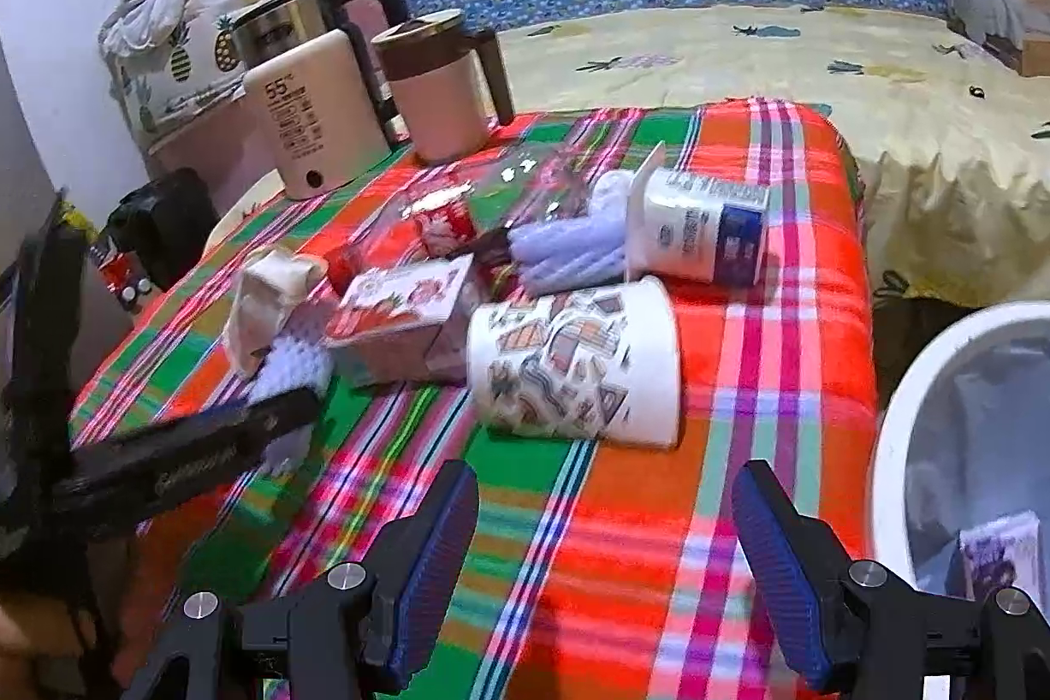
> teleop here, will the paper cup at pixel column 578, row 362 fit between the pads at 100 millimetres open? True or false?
true
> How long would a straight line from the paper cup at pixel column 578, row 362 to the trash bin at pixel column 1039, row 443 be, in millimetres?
257 millimetres
